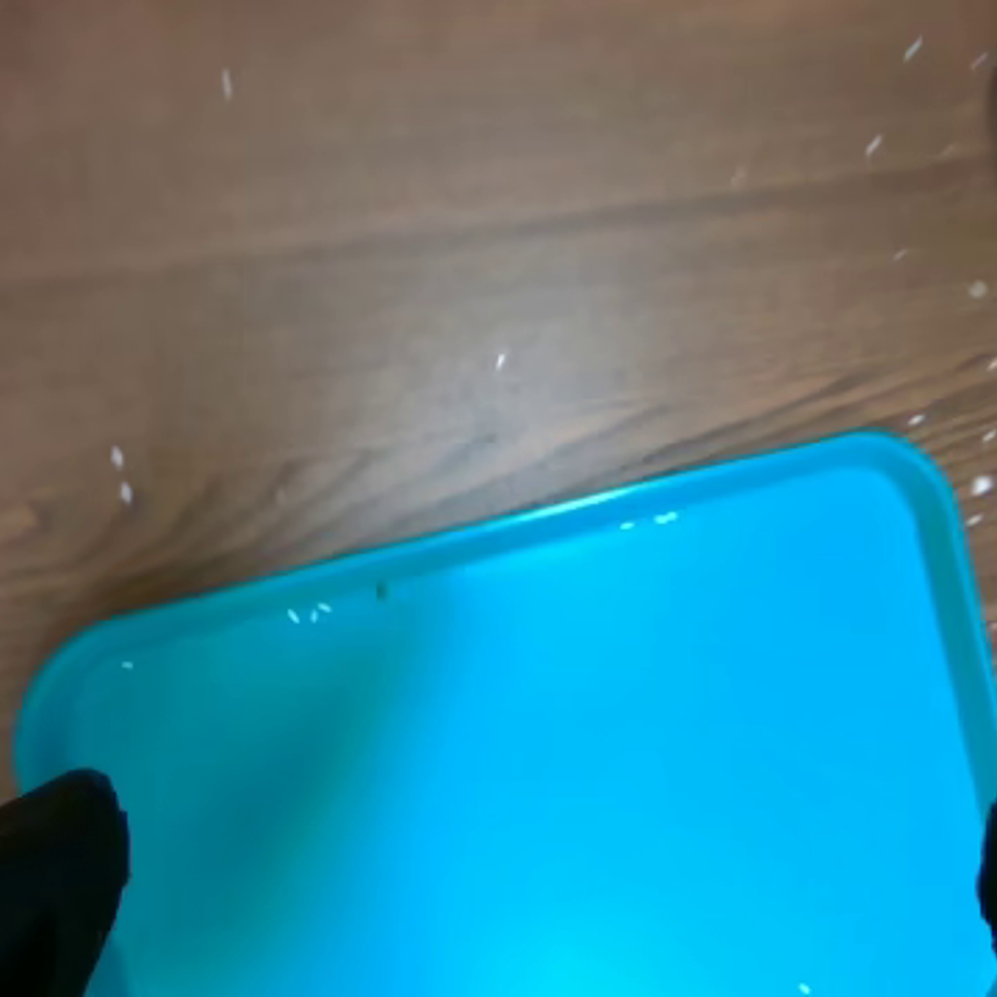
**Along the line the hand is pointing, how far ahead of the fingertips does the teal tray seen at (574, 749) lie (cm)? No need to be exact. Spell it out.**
twenty-three centimetres

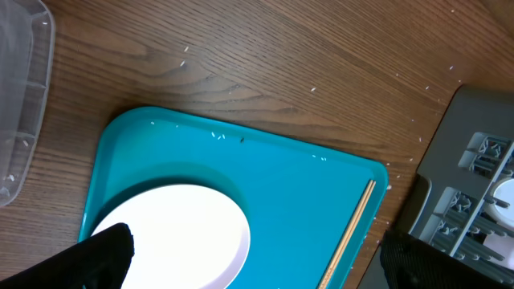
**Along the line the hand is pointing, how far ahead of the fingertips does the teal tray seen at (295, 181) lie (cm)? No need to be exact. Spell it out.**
twenty-three centimetres

